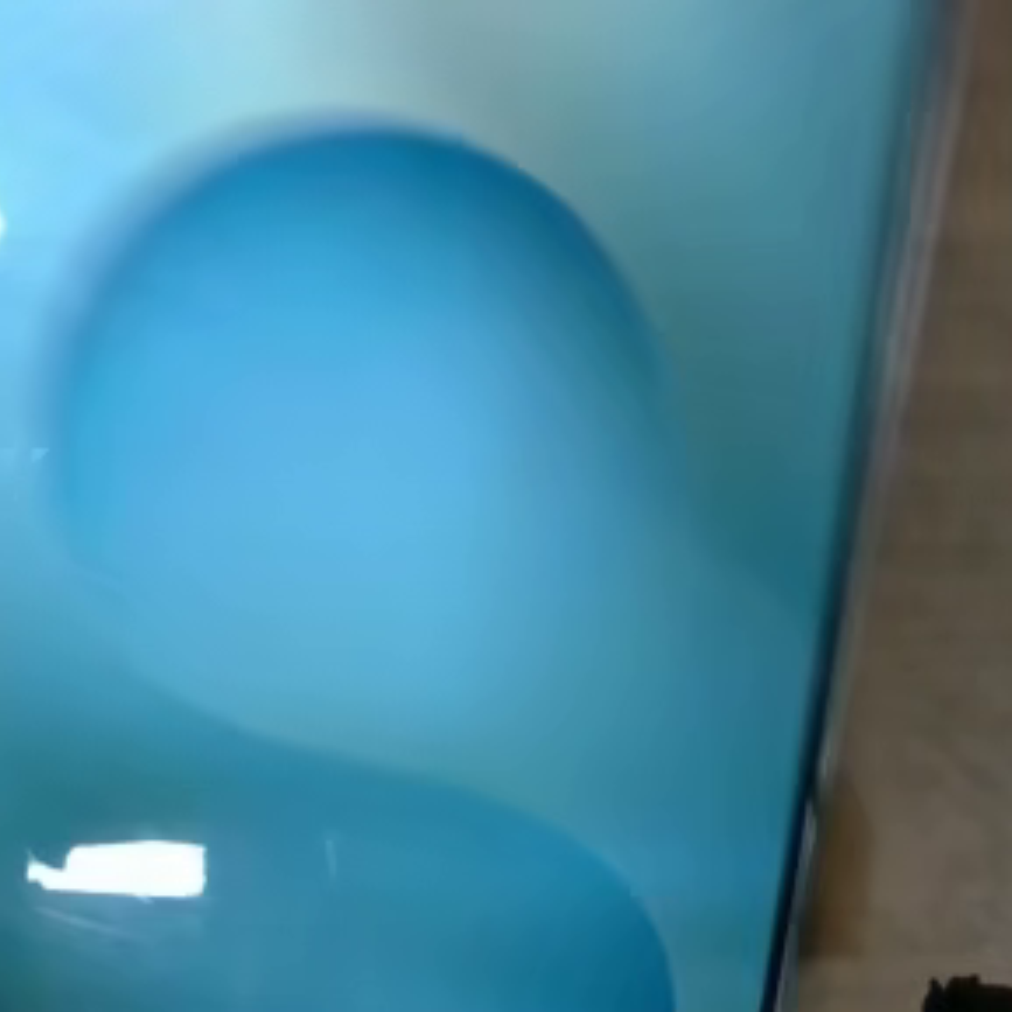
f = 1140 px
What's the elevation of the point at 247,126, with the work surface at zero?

0 mm

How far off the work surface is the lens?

83 mm

